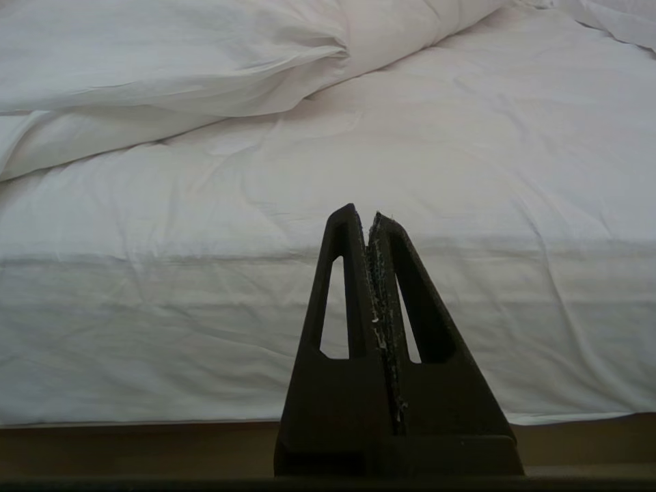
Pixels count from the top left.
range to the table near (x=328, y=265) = Not in view
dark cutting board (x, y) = Not in the image
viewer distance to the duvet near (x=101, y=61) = 0.419 m
